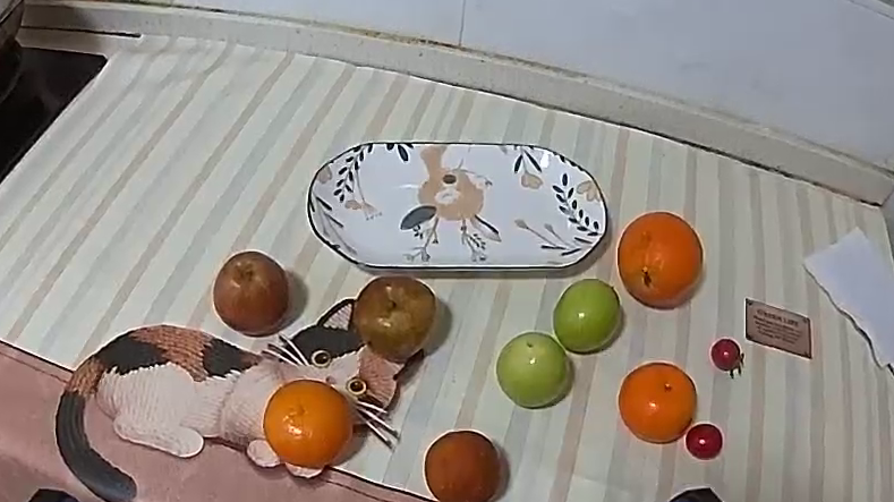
To put the orange located at (658,399) dead centre, is aiming the camera a bit more to the right the correct fix?
yes
From one position equally far from both, which of the orange located at (658,399) or the floral plate located at (394,204) would only fit entirely in the frame at a wider zoom?
the floral plate
If a sorter got both items wrong, which would it have put in the 'small' bin: the orange located at (658,399) or the floral plate located at (394,204)?
the floral plate
If a spotlight crossed the photo starting at the right edge, would it light the orange located at (658,399) before or after lighting the centre?
before
